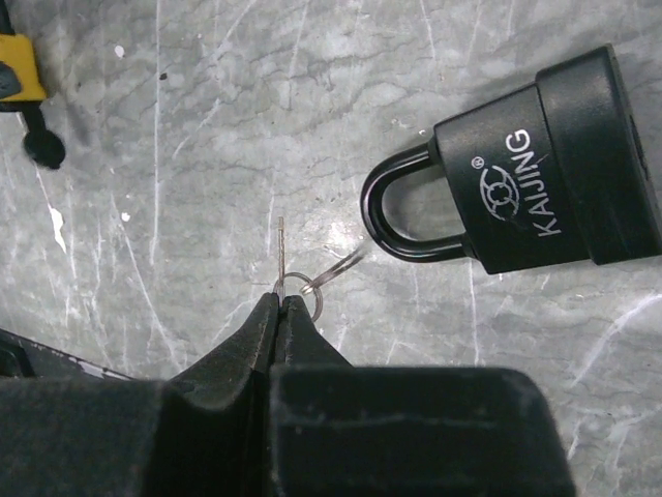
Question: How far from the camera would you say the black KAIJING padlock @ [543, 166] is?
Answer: Roughly 12.5 centimeters.

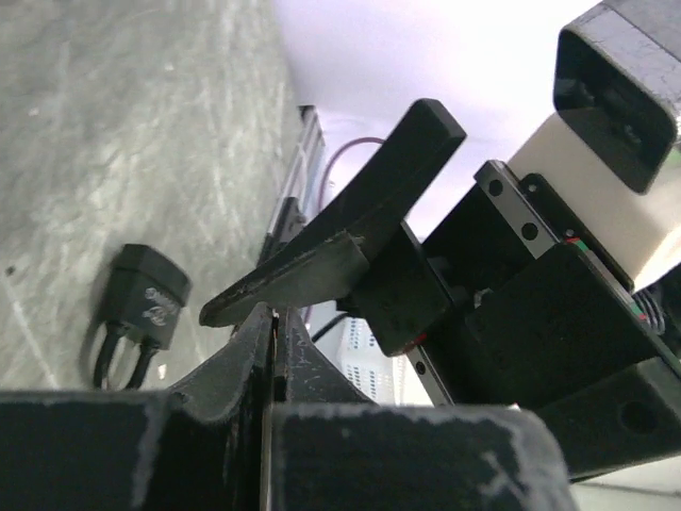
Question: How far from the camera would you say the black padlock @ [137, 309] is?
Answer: Roughly 25.0 centimeters.

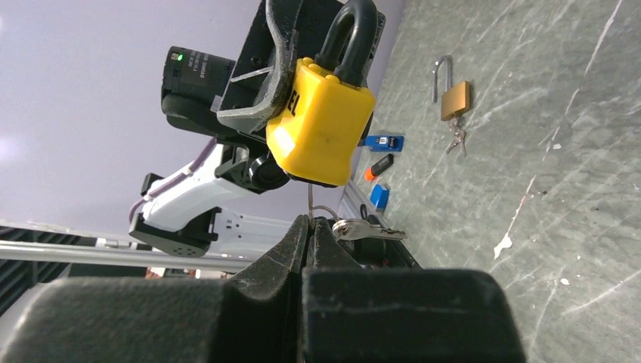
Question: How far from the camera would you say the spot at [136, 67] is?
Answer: Roughly 73.2 centimeters.

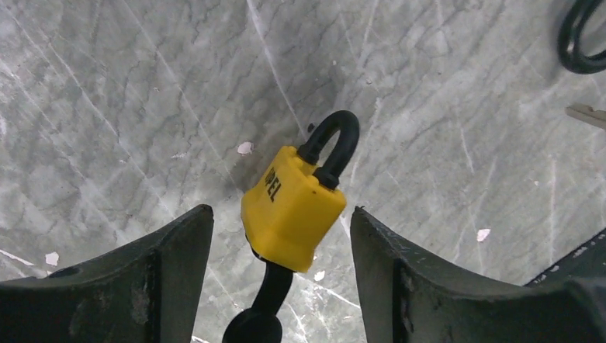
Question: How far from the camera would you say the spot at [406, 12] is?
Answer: Roughly 14.2 centimeters.

